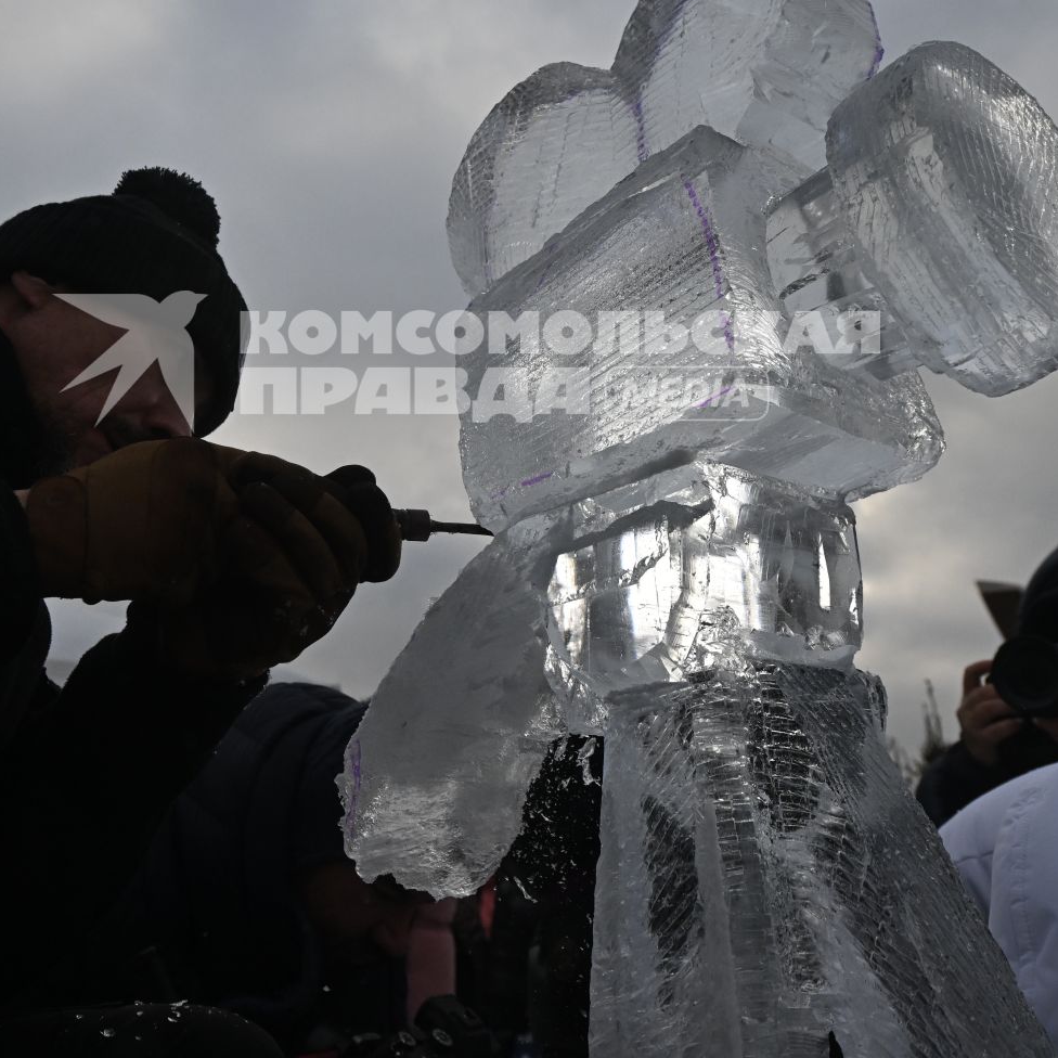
How wide should I open the fingers to get around the brown leather glove at (278, 569)?
10.9 cm

Tell me which of the black knit beanie with pompom at (133, 260) and the brown leather glove at (278, 569) sits nearer to the lens.
the brown leather glove

